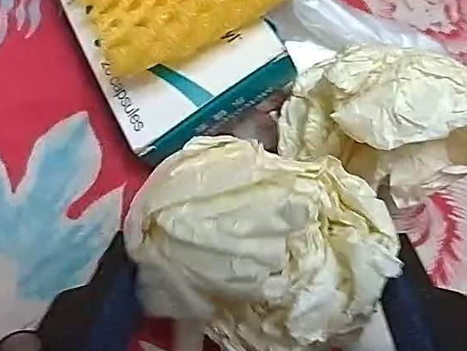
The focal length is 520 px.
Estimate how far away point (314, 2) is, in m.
0.167
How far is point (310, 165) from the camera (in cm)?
10.4
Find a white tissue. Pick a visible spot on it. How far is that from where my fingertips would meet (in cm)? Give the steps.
Where the fingertips would meet: at (266, 246), depth ~ 13.1 cm
White tissue: at (275, 253), depth ~ 8.8 cm
Forward = object depth - fingertip depth = 8.8 - 13.1 = -4.3 cm
Right of the fingertips ~ 0.2 cm
Down from the fingertips ~ -1.0 cm
Distance = sqrt(forward**2 + right**2 + down**2) = sqrt((-4.3)**2 + 0.2**2 + (-1.0)**2) = 4.4 cm
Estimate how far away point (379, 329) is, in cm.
14.3
